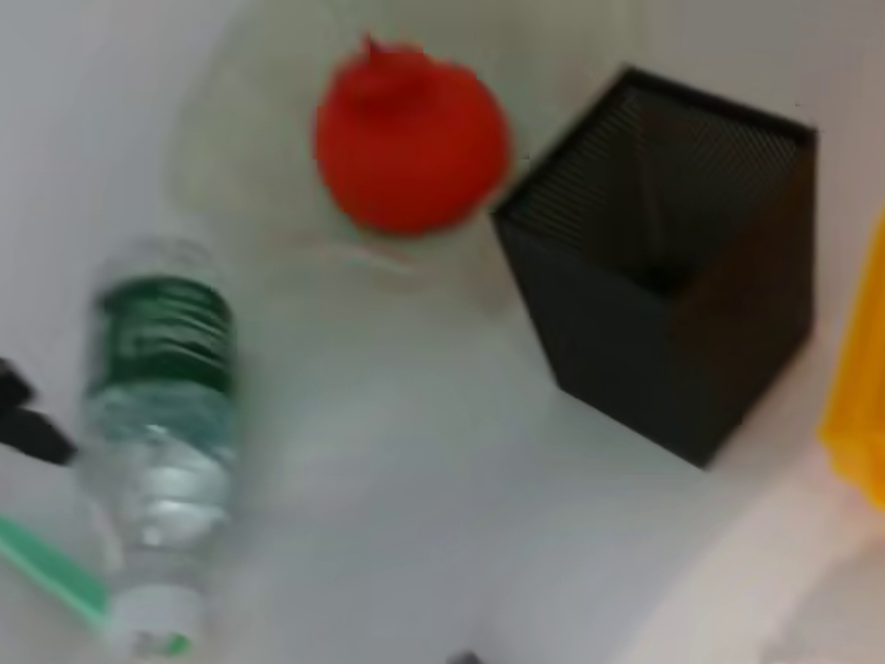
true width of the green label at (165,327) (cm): 5.3
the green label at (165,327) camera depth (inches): 16.0
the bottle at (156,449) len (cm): 17.6
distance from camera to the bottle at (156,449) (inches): 15.1
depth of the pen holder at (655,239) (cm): 39.3
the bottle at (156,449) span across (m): 0.058
